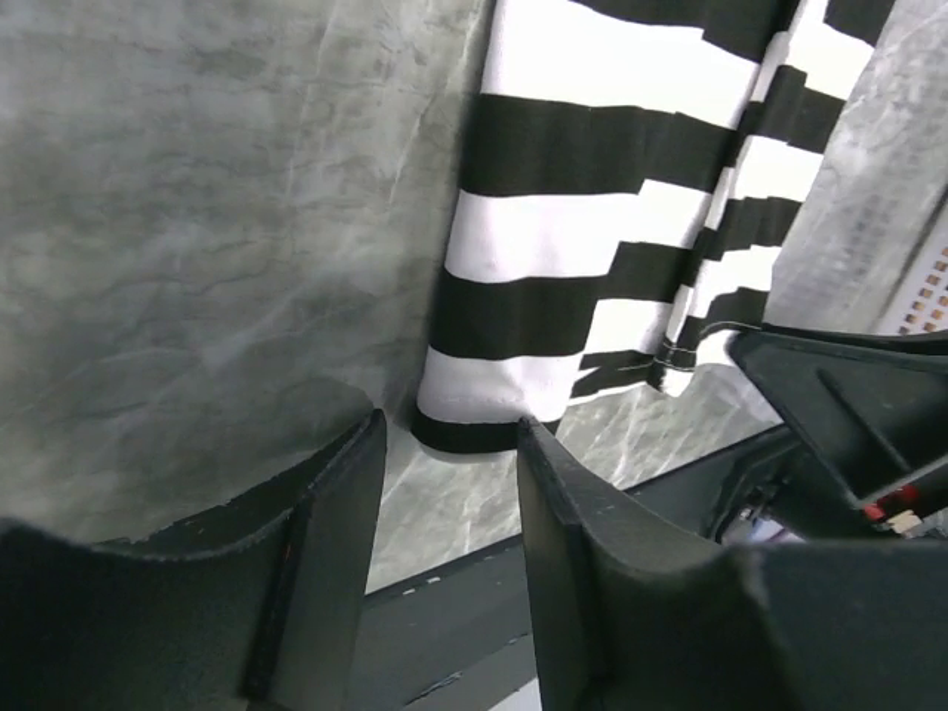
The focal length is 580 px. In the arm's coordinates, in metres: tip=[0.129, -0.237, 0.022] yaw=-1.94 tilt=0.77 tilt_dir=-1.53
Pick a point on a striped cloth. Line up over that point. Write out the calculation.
Striped cloth: at (649, 134)
Going straight down, the gripper lands at: (448, 428)
Gap right in the picture ≈ 0.067 m
Gap up in the picture ≈ 0.063 m
Picture right, in the arm's axes = (cos(yaw), sin(yaw)) = (cos(-1.94), sin(-1.94)) = (-0.361, -0.933)
Picture up, in the arm's axes = (-sin(yaw), cos(yaw)) = (0.933, -0.361)
Move = gap right × picture right + gap up × picture up = 0.067 × (-0.361, -0.933) + 0.063 × (0.933, -0.361) = (0.035, -0.085) m
Goal = tip + move = (0.129, -0.237) + (0.035, -0.085) = (0.164, -0.322) m
Distance to move = √(0.035² + (-0.085)²) = 0.092 m
Lined up before moving (within 0.02 m)? 0.092 ≥ 0.02, so no
